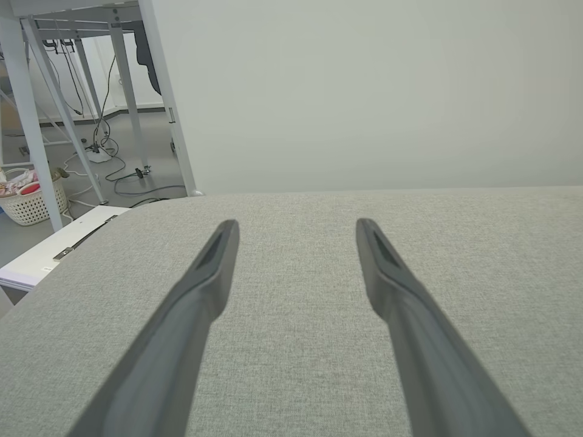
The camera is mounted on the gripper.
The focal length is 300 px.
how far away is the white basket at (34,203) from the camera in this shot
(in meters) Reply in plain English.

Roughly 1.129 meters from the viewpoint.

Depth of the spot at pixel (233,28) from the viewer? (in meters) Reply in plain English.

0.554 meters from the camera.

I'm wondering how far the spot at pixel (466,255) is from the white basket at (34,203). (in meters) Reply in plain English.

Estimated: 1.464 meters.

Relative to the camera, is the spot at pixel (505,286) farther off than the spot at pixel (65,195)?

no

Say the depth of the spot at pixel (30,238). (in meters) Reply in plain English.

The spot at pixel (30,238) sits about 1.104 meters away.

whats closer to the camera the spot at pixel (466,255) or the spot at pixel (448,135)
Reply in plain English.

The spot at pixel (466,255) is nearer the lens.

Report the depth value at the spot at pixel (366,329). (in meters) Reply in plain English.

About 0.245 meters from the camera.

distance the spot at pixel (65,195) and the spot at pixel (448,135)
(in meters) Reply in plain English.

Just about 1.596 meters.

